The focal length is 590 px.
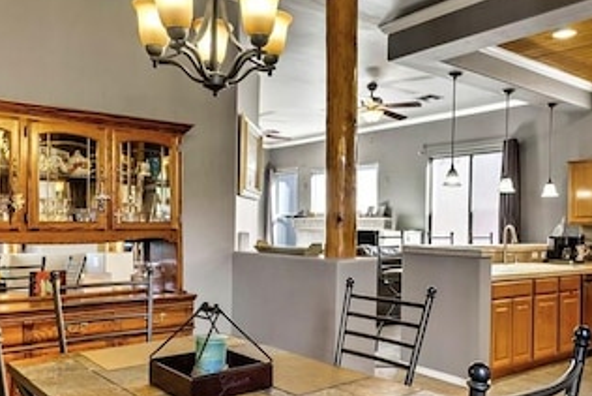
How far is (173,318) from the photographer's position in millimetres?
3581

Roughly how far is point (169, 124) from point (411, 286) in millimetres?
2534

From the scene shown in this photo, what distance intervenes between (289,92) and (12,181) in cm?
496

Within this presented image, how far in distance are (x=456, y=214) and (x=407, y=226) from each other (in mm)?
869

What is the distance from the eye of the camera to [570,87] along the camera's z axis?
670 centimetres

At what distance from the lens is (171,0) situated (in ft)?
7.11

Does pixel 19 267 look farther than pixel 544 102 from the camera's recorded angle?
No

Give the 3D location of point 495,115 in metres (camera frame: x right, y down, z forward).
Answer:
(2.83, -1.16, 8.25)

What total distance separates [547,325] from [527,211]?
289 cm

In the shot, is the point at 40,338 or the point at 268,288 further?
the point at 268,288

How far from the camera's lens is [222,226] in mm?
4355

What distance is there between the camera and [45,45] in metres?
3.64

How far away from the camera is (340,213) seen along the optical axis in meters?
3.83

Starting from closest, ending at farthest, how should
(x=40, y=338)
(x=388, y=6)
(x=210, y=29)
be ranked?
(x=210, y=29)
(x=40, y=338)
(x=388, y=6)

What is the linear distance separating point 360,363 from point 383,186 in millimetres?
5934

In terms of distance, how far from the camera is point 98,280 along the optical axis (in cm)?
371

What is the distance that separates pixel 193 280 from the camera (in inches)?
166

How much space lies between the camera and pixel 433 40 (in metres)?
4.79

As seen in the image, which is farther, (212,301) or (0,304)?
(212,301)

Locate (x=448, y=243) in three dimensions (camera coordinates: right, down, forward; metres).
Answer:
(2.38, 0.71, 9.06)

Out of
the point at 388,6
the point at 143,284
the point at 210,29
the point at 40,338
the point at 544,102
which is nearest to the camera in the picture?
the point at 210,29

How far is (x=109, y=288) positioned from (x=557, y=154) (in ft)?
19.6

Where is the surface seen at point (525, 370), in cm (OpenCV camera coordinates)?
(202, 151, 507)
